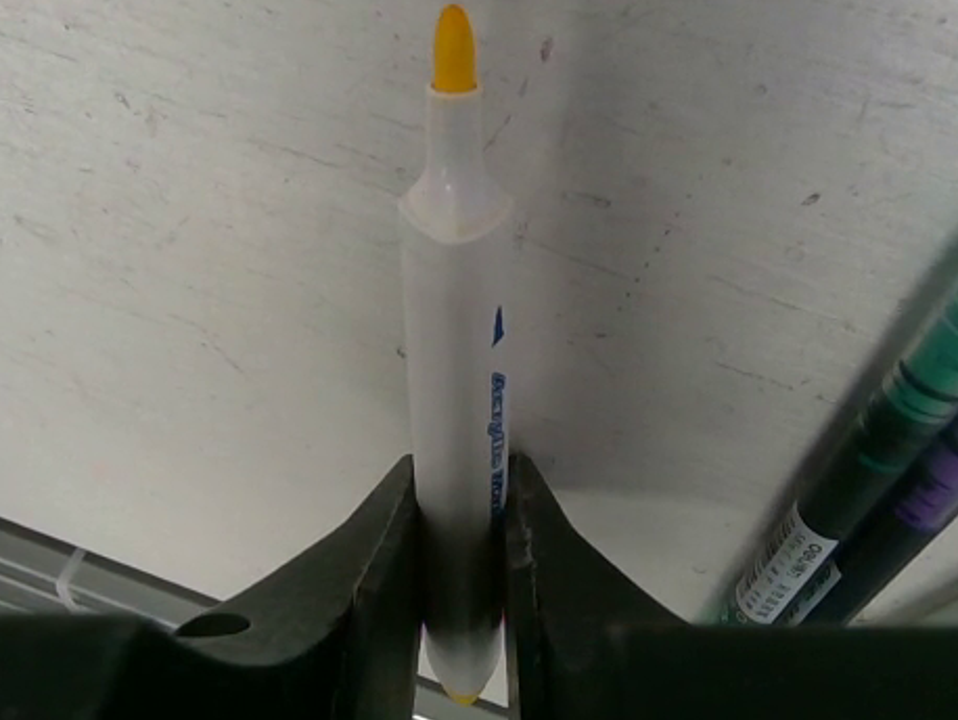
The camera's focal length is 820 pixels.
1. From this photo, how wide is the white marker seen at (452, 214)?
1.3 cm
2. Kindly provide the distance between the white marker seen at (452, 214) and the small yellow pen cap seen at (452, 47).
Approximately 1.7 cm.
